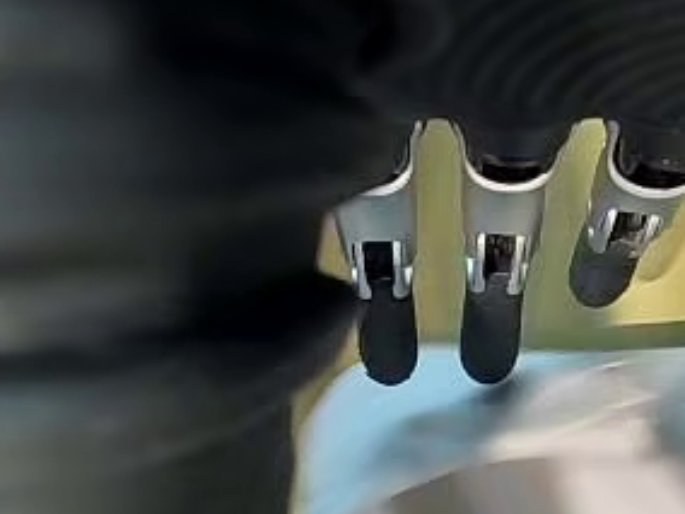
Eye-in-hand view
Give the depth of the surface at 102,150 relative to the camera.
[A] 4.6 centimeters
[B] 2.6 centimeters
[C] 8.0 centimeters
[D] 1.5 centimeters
[A] 4.6 centimeters
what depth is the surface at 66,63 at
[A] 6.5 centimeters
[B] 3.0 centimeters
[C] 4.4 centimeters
[C] 4.4 centimeters
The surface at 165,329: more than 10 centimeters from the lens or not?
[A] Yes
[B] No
[B] No
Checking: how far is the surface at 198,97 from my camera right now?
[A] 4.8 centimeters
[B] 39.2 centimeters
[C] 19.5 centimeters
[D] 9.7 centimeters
[A] 4.8 centimeters
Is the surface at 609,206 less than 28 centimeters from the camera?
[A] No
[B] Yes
[B] Yes
